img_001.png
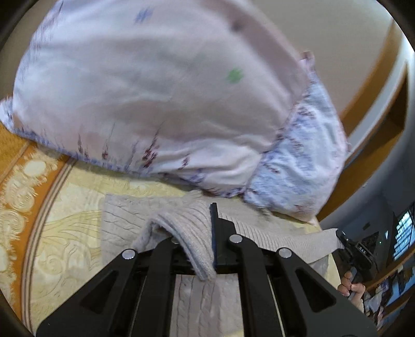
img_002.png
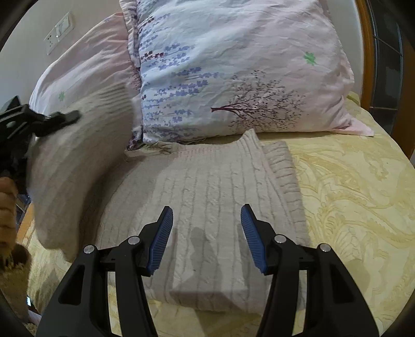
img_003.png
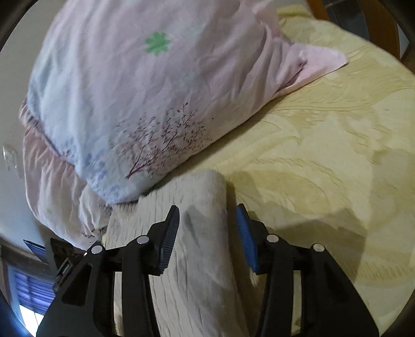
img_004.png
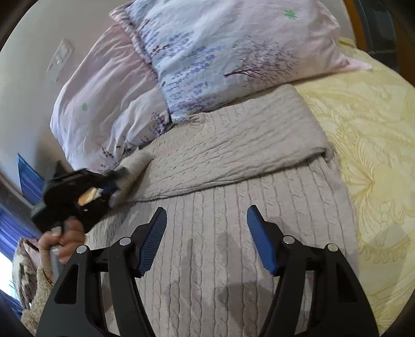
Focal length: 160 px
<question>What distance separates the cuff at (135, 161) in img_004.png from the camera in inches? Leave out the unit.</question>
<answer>11.5</answer>
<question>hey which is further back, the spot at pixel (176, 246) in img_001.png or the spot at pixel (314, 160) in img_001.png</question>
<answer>spot at pixel (314, 160) in img_001.png</answer>
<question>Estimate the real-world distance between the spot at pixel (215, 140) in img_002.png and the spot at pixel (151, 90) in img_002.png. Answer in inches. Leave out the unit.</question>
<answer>5.7</answer>
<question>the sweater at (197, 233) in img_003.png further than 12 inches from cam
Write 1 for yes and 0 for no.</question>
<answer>0</answer>
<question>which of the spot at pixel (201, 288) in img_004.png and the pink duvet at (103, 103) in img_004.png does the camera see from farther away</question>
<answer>pink duvet at (103, 103) in img_004.png</answer>
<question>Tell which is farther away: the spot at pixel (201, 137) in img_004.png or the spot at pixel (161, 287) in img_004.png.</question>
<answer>spot at pixel (201, 137) in img_004.png</answer>
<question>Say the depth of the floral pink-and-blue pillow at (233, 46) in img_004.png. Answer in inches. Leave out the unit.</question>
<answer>8.1</answer>
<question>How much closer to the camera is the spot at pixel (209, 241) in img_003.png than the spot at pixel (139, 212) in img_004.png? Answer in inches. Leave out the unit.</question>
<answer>4.6</answer>
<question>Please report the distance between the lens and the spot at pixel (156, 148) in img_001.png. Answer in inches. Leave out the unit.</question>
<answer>8.2</answer>
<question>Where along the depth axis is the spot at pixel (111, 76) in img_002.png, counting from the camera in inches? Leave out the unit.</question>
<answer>9.7</answer>
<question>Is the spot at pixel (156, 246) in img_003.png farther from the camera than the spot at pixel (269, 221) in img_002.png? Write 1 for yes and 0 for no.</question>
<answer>0</answer>
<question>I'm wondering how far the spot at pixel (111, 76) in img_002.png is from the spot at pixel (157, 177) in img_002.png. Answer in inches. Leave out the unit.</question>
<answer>9.7</answer>
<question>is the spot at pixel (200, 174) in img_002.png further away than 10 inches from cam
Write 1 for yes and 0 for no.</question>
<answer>0</answer>
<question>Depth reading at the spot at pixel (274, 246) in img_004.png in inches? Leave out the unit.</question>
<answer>2.7</answer>
